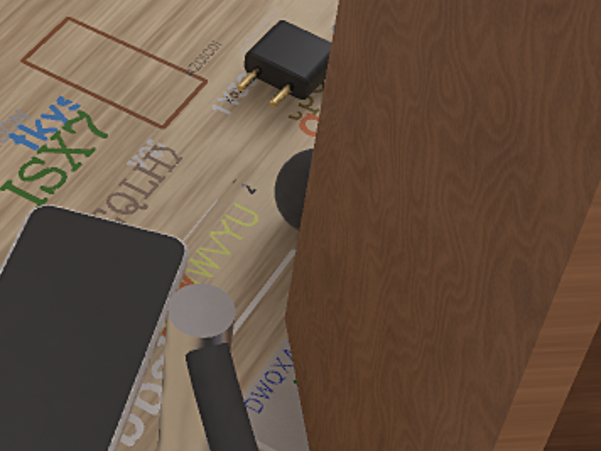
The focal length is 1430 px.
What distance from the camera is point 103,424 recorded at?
0.571 meters

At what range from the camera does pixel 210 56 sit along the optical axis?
2.414ft

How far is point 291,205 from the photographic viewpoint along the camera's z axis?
0.639 meters

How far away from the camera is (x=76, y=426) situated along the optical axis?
0.569m

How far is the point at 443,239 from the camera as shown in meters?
0.384

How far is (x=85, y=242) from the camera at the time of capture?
2.077 feet

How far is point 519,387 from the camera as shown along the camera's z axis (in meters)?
0.331
